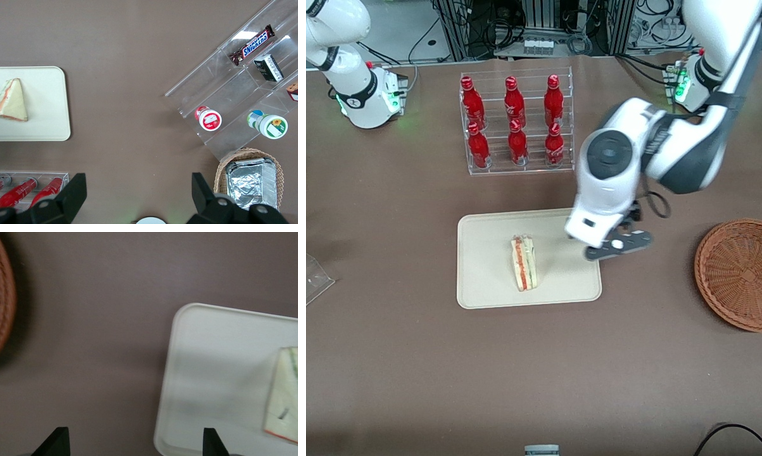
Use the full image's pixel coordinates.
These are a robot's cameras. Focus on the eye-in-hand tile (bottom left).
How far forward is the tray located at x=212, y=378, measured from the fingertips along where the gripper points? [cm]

20.3 cm or so.

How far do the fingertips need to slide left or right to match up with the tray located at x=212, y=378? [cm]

Roughly 10.7 cm right for the tray located at x=212, y=378.

